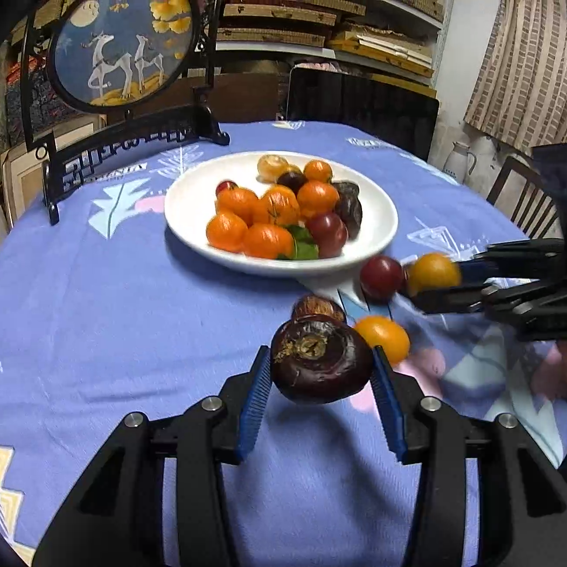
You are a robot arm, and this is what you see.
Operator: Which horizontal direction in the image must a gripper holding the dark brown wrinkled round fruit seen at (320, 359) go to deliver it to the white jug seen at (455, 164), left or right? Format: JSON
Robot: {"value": "right"}
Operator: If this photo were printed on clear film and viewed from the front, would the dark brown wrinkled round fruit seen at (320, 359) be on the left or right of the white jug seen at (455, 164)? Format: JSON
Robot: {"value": "left"}
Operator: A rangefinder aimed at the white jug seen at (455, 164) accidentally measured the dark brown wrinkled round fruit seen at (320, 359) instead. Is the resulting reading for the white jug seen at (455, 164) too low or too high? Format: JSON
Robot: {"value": "too low"}
